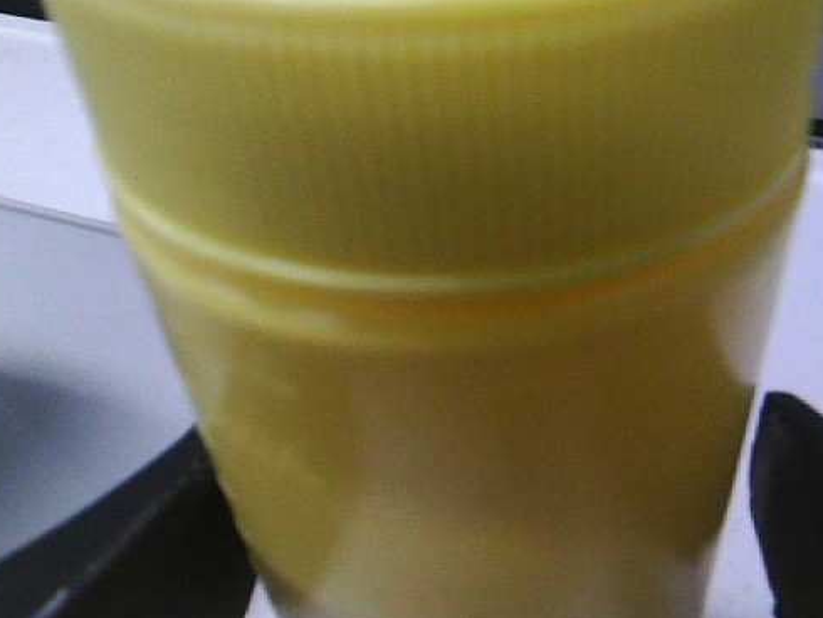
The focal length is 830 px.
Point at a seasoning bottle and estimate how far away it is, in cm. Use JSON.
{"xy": [466, 185], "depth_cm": 6.6}
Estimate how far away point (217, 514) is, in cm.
9.3
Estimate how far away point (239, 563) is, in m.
0.099
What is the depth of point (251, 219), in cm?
7.0
